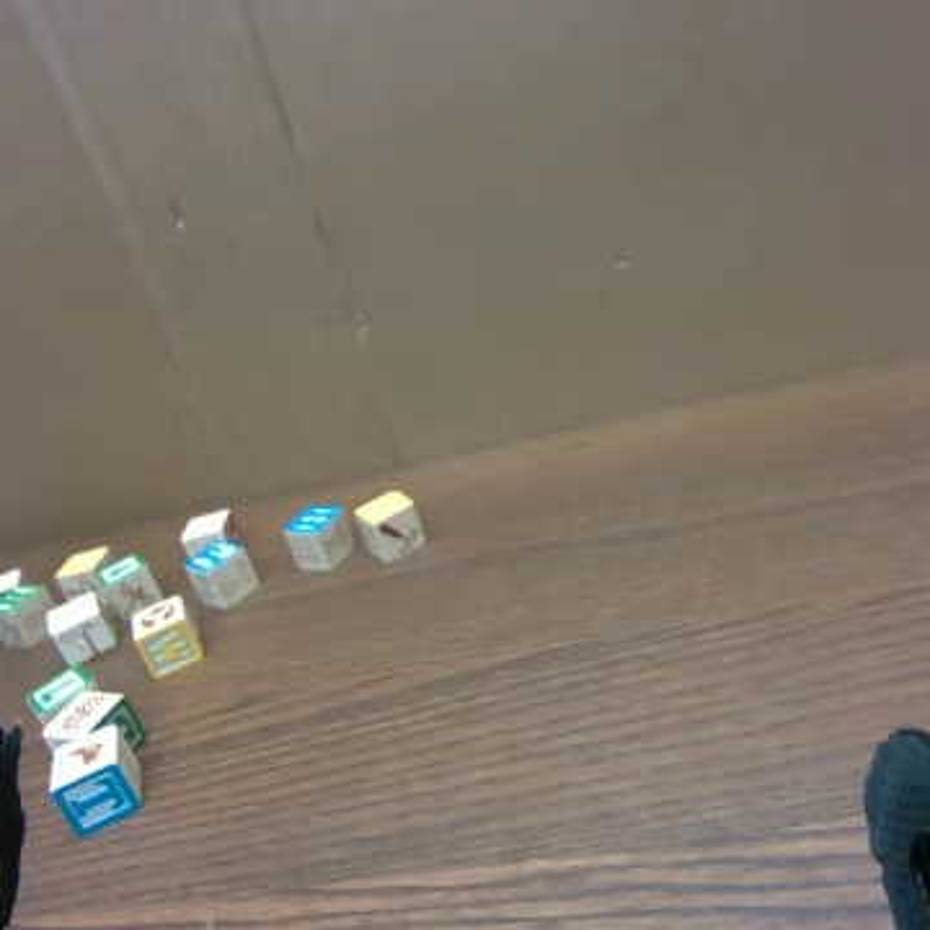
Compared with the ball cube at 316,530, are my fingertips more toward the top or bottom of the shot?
Bottom.
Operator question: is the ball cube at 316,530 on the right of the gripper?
No.
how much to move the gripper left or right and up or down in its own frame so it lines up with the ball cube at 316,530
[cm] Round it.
10 cm left; 19 cm down.
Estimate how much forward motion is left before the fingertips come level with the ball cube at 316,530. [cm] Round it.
Approx. 39 cm.
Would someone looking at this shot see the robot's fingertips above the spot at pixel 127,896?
Yes.
